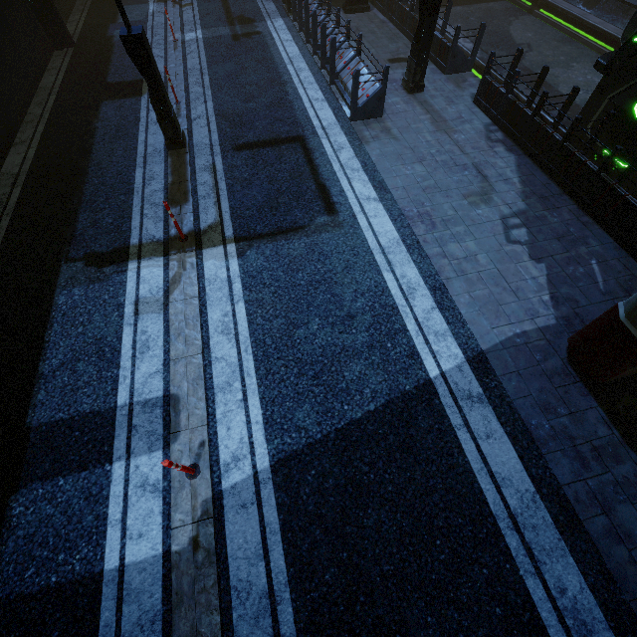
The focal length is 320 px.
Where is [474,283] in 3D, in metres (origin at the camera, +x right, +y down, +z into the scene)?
(3.07, -0.70, 6.27)

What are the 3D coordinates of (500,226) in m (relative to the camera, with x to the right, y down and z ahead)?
(4.04, -2.05, 7.08)

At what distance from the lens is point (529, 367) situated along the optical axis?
17.5ft

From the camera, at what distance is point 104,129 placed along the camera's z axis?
9.45 meters

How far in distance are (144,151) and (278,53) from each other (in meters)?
7.16

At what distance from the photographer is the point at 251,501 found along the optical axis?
438 centimetres

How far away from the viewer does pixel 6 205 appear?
773 cm

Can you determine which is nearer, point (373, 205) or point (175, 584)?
point (175, 584)

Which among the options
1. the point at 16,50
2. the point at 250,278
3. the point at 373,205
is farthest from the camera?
the point at 16,50

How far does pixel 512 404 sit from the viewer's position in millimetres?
5016

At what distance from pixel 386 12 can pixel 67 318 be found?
17.1m

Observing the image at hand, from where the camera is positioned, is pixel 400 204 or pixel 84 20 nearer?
pixel 400 204

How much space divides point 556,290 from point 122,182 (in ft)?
33.5

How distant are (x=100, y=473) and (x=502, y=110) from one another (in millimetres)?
12378

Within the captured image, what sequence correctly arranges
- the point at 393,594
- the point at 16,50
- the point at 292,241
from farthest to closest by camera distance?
the point at 16,50 > the point at 292,241 > the point at 393,594

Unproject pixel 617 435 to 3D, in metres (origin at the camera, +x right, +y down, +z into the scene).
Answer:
(4.46, 1.74, 4.75)

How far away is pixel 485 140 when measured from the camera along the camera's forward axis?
28.9 feet

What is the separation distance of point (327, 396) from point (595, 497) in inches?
153

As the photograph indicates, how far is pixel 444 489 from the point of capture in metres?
4.42

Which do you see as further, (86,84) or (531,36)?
(531,36)

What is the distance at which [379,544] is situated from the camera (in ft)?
13.5

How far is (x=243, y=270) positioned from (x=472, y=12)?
21.0m

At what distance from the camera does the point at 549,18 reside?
624 inches
